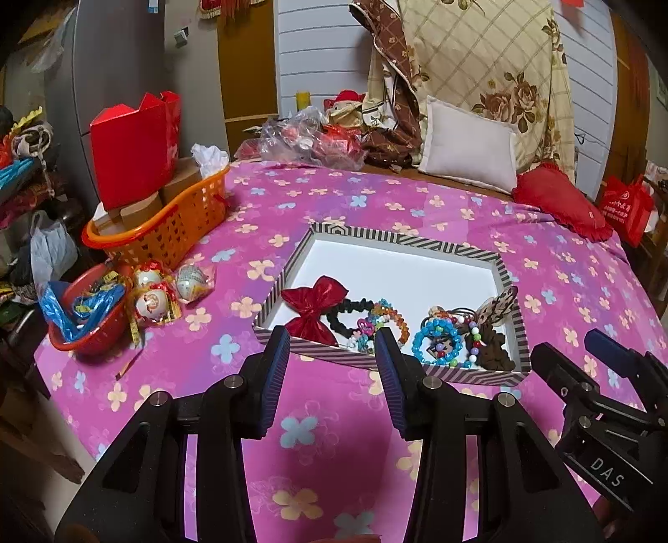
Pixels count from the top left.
Of the red bow at (312, 307) and the striped-rim box lid at (401, 238), which lies nearer to the camera?

the red bow

More than 51cm between the camera and the red box at (133, 146)? (yes/no)

no

Find the distance between the black scrunchie at (348, 313) and the camera. No need to be exact.

about 33cm

How far back from the lens is pixel (307, 204)? No need to be exact.

about 57cm

The orange basket at (166, 226) and pixel (249, 118): which of them is farther from the lens?

pixel (249, 118)

